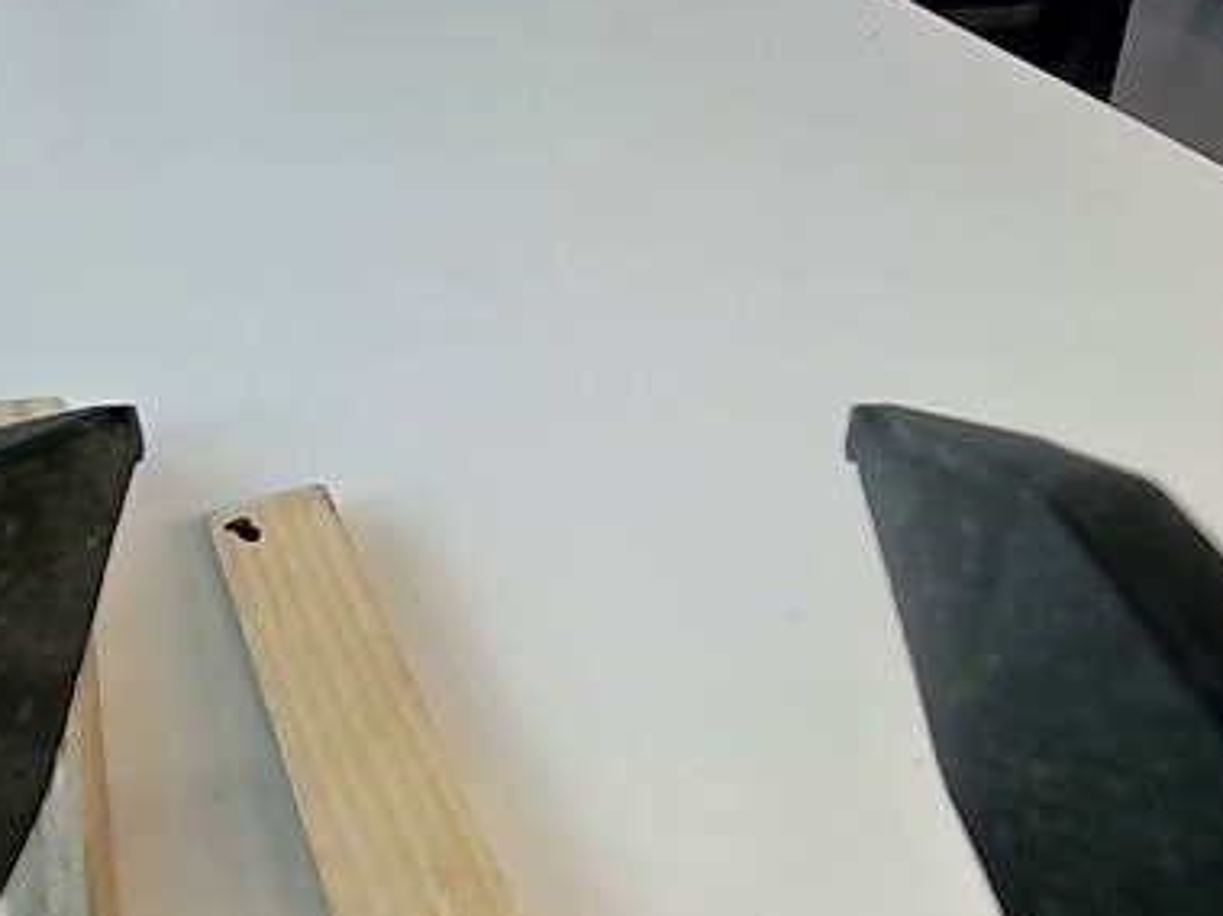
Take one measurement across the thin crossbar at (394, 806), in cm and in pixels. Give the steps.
True span: about 2.3 cm
Edges: (304, 845), (456, 780)
Apparent span = sqrt((456 - 304)^2 + (845 - 780)^2) = 165 px
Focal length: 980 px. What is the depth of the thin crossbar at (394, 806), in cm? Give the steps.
Distance = focal length * true span / apparent span = 980 * 2.3 / 165 = 13.7 cm
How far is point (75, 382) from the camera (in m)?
0.238
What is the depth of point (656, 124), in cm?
36.7
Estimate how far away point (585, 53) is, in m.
0.423
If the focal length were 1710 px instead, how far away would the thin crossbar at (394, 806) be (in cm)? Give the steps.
Distance = focal length * true span / apparent span = 1710 * 2.3 / 165 = 23.8 cm
